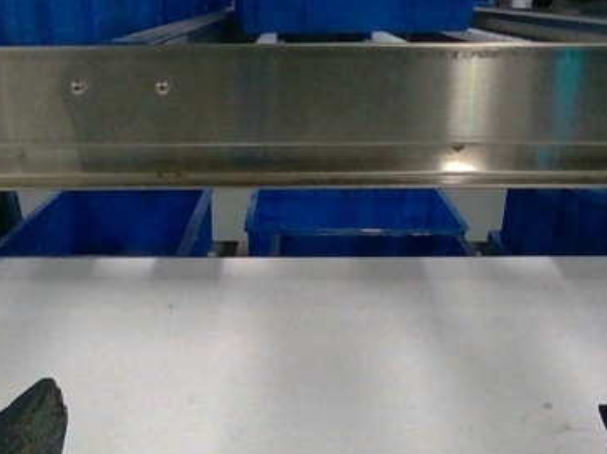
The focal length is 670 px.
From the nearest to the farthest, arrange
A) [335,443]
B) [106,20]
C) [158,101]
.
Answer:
[335,443]
[158,101]
[106,20]

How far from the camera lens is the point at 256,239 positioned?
127.4cm

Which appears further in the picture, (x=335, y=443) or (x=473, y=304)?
(x=473, y=304)

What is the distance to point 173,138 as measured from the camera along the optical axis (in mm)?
463

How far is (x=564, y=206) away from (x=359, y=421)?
614 mm

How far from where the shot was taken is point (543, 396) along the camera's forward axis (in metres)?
0.410

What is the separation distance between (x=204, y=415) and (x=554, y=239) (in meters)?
0.680

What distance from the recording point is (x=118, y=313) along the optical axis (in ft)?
1.578

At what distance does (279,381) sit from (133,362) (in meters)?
0.098

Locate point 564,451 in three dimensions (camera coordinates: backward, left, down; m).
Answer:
(-0.369, -0.145, 0.125)

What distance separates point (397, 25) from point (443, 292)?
551 mm

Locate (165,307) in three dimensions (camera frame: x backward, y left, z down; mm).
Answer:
(-490, 102, 60)

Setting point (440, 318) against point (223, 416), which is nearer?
point (223, 416)

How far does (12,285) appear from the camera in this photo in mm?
514

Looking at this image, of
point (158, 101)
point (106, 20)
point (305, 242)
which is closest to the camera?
point (158, 101)

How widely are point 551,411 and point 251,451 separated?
180mm

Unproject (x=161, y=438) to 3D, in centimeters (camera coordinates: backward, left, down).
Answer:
(-37.4, 8.0, 12.1)

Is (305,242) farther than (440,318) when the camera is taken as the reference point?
Yes

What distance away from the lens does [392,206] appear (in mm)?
1572

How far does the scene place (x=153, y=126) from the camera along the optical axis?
1.503ft

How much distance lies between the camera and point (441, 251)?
1.243 m

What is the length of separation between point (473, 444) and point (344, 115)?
0.747 ft

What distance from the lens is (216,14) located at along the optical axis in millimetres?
959
